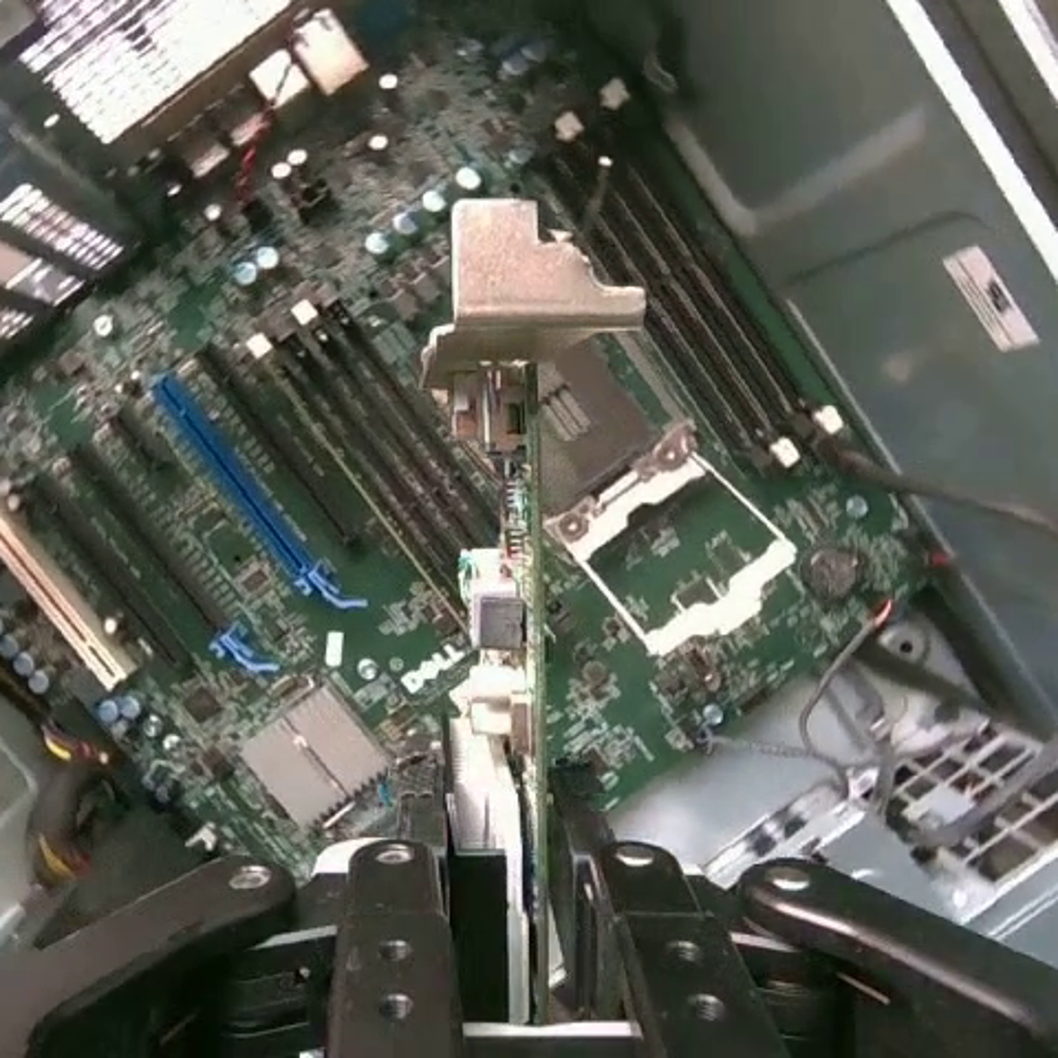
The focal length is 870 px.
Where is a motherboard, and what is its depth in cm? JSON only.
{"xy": [217, 516], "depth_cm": 33.4}
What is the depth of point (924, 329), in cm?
26.5
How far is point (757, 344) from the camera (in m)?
0.33
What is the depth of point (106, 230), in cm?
28.7
